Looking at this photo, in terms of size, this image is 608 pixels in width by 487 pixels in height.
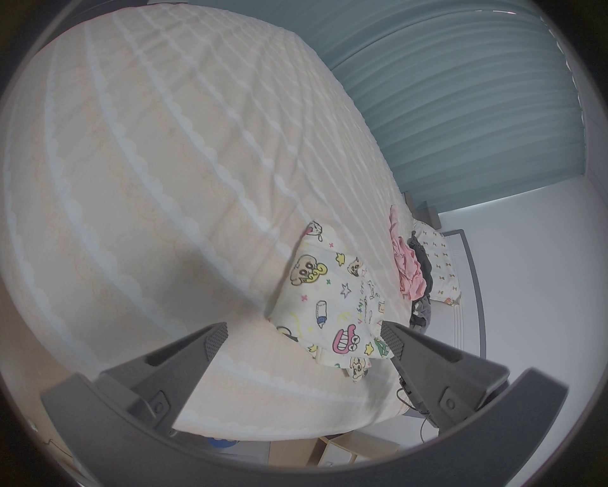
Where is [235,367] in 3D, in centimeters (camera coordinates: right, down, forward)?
(-7.4, 13.4, 14.4)

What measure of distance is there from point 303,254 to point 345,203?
0.752 ft

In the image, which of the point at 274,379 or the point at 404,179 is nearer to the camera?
the point at 274,379

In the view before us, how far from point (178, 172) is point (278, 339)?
0.742 feet

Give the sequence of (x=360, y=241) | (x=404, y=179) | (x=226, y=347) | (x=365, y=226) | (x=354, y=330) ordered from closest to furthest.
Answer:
(x=226, y=347) < (x=354, y=330) < (x=360, y=241) < (x=365, y=226) < (x=404, y=179)

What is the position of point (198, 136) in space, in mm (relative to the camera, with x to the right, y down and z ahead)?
(-130, -132, 159)

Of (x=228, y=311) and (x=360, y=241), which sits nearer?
(x=228, y=311)

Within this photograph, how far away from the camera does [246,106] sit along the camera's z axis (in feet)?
0.73

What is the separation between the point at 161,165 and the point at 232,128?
0.393 ft

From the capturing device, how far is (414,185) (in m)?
1.43

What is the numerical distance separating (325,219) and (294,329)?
21.1 cm

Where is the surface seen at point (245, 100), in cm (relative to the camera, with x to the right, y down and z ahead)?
(-10.1, -25.1, 22.2)

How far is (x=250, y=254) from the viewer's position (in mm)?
188

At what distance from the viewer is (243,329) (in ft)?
0.53

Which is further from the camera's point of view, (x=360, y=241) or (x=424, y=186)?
(x=424, y=186)

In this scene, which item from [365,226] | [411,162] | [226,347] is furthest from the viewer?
[411,162]

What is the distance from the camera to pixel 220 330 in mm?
80

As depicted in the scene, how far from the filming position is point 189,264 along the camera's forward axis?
138 mm

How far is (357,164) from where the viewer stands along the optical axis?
533mm

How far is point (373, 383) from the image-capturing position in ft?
1.14

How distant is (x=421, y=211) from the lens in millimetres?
1511

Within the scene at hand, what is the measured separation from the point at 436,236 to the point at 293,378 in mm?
1475

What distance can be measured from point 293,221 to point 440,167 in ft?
5.39
